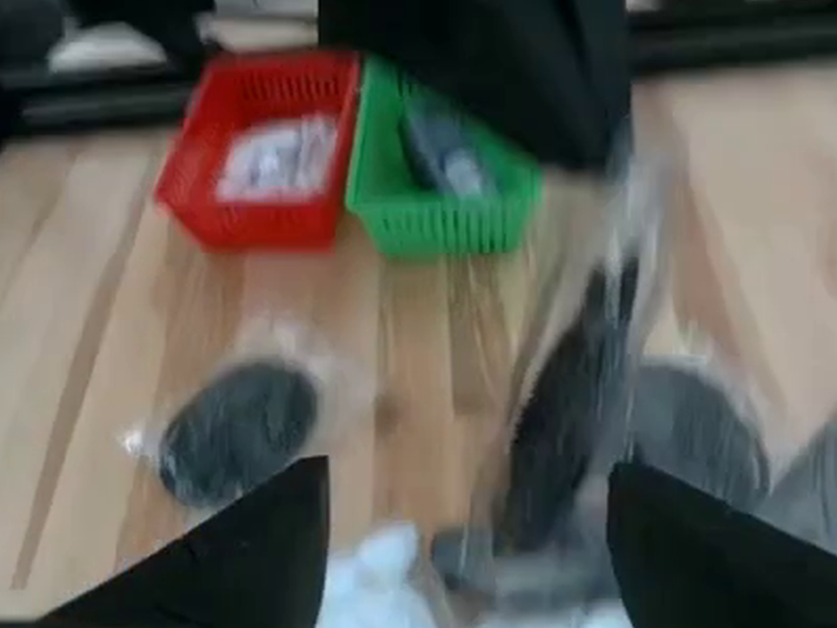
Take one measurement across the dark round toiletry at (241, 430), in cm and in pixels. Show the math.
Physical size ~ 9.6 cm
Edge pixels: (176, 496), (301, 371)
Size in the image = sqrt((301 - 176)**2 + (496 - 371)**2) = 177 px
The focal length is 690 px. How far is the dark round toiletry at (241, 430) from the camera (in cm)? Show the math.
Depth = focal length * physical size / size in the image = 690 * 9.6 / 177 = 37.4 cm
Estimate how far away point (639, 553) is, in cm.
9.2
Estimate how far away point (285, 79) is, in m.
0.504
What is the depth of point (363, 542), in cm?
33.9
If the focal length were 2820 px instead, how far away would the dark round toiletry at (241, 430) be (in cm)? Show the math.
Depth = focal length * physical size / size in the image = 2820 * 9.6 / 177 = 152.9 cm
